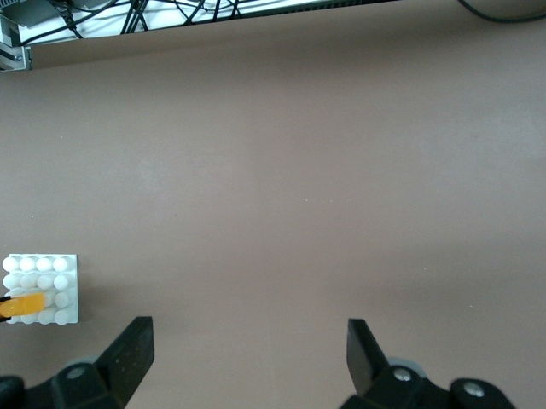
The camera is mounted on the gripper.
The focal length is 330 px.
depth of pixel (8, 181)
(a) 30.2 cm
(b) 61.2 cm
(c) 7.4 cm
(d) 14.9 cm
Answer: (b)
Distance of pixel (182, 171) from the lens?
(a) 10.9 cm
(b) 58.8 cm
(c) 19.1 cm
(d) 33.5 cm
Answer: (b)
What's the distance to pixel (400, 281) from the camera position?
(a) 80.2 cm
(b) 56.5 cm
Answer: (b)
Is pixel (436, 271) more than 23 cm from where the picture was taken?
(a) Yes
(b) No
Answer: (a)
